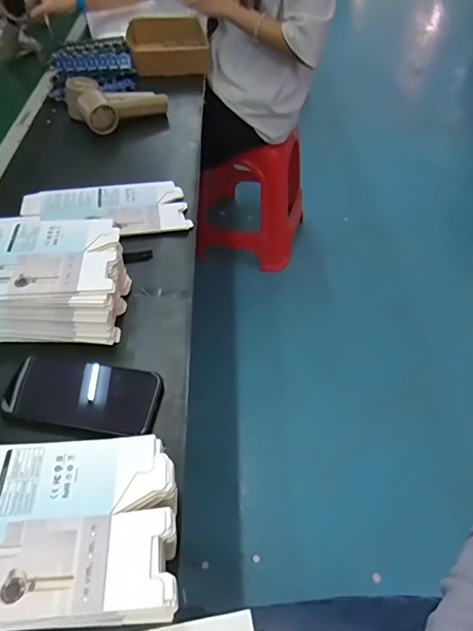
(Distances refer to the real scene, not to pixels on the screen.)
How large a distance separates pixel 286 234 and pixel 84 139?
36.16 inches

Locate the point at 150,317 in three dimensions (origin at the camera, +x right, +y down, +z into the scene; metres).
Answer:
(-0.102, 0.002, 0.544)

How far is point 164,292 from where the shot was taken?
0.562 metres

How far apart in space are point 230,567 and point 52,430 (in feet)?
2.485

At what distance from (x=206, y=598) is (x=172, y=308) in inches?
30.33

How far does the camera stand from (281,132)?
1333 millimetres

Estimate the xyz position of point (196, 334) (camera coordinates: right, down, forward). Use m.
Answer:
(-0.138, 0.064, 1.561)

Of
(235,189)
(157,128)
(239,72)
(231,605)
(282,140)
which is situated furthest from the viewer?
(235,189)

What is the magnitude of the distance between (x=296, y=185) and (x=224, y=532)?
113.9 centimetres

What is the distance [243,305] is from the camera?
168.2 centimetres

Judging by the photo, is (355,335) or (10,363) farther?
(355,335)

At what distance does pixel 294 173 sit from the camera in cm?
157.1

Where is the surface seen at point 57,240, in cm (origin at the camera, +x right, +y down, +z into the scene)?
(-20.2, -8.5, 51.8)

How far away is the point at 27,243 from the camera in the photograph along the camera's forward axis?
51.6cm

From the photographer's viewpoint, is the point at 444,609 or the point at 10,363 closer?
the point at 444,609

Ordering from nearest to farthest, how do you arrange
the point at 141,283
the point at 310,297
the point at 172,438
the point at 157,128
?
1. the point at 172,438
2. the point at 141,283
3. the point at 157,128
4. the point at 310,297

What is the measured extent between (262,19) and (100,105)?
1.850 ft

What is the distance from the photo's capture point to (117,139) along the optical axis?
2.759 feet

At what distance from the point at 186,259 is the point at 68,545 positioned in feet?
1.269

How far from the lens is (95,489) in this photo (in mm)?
331

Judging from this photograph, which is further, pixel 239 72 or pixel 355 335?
pixel 355 335

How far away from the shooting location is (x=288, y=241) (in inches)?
64.78

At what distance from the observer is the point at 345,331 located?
2.036 meters
